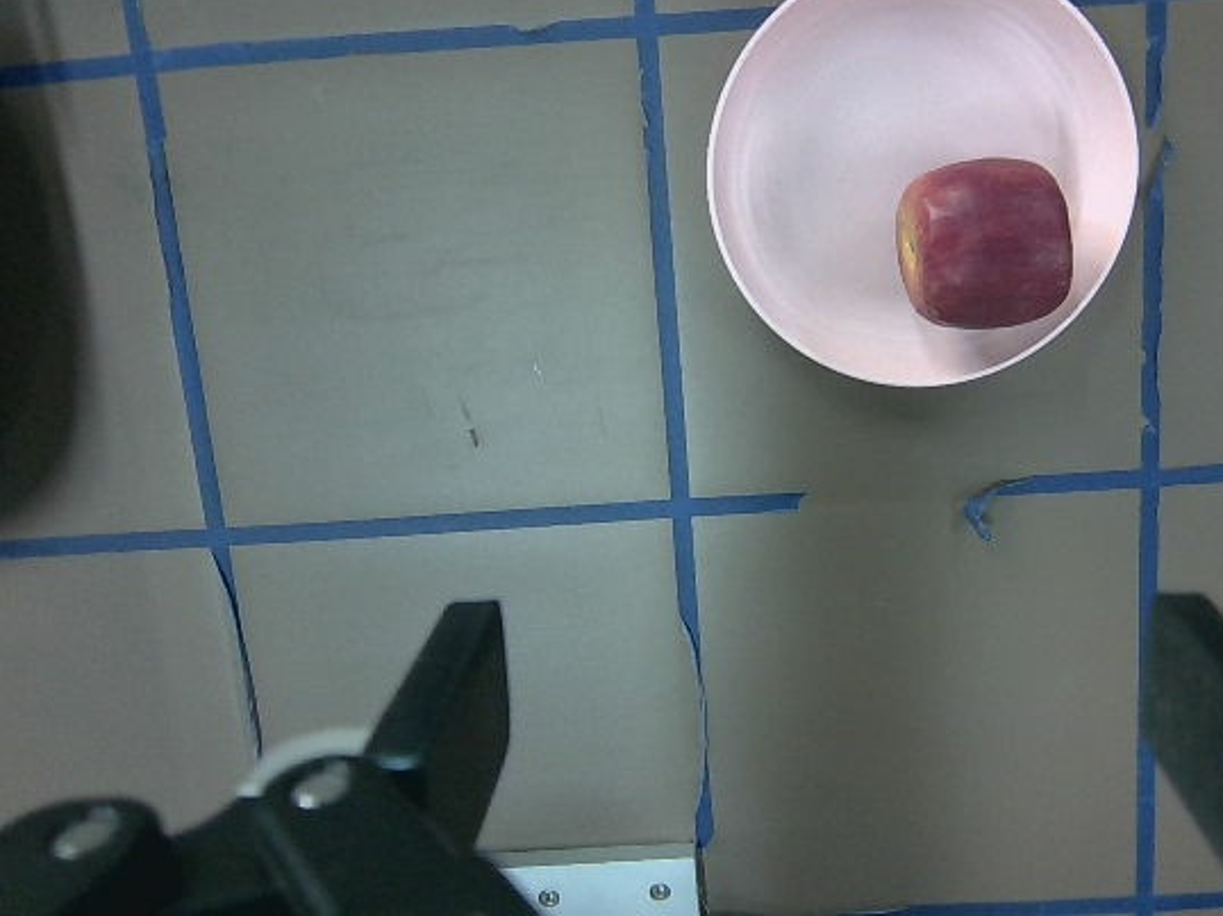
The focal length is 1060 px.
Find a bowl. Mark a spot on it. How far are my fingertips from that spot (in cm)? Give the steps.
Where the fingertips would meet: pixel (822, 625), depth ≈ 15.9 cm
Bowl: pixel (921, 57), depth ≈ 49.5 cm
Ahead = object depth − fingertip depth = 49.5 − 15.9 = 33.6 cm
Right of the fingertips ≈ 7.0 cm
Down from the fingertips ≈ -18.3 cm
Distance = √(ahead² + right² + down²) = √(33.6² + 7.0² + (-18.3)²) = 38.9 cm
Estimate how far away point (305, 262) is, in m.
0.516
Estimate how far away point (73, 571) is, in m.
0.545
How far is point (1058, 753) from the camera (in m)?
0.568
